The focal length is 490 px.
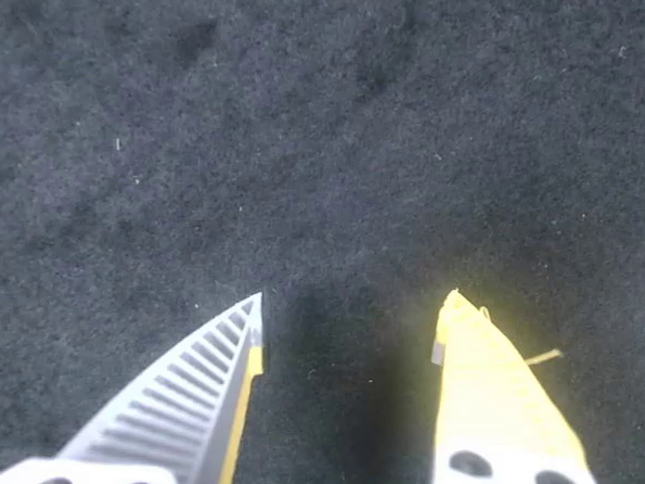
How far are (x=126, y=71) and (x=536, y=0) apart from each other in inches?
4.82

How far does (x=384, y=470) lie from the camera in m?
0.153

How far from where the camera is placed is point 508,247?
6.05 inches

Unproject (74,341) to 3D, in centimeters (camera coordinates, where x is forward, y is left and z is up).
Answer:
(13.9, 7.0, -2.8)

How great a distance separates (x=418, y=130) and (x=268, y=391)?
89 millimetres

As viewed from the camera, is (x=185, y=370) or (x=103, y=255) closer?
(x=185, y=370)

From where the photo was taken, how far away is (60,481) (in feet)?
0.226

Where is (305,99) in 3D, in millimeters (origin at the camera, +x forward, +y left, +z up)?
(142, 5, 41)

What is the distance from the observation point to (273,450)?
5.83 inches

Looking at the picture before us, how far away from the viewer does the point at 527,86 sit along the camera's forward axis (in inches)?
5.95

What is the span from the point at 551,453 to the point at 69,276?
0.124 m

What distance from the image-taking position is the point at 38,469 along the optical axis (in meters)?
0.070

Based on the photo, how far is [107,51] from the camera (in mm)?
135

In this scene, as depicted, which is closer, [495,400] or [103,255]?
[495,400]

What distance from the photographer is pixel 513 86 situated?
0.494 feet

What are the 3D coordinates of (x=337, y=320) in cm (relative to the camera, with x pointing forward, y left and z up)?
(14.8, -0.5, -2.4)

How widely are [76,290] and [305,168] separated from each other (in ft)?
0.238

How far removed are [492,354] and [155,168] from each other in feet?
0.327

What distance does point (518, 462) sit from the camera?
7.7 cm

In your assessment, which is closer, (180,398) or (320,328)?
(180,398)

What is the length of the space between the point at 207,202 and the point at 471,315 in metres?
0.077
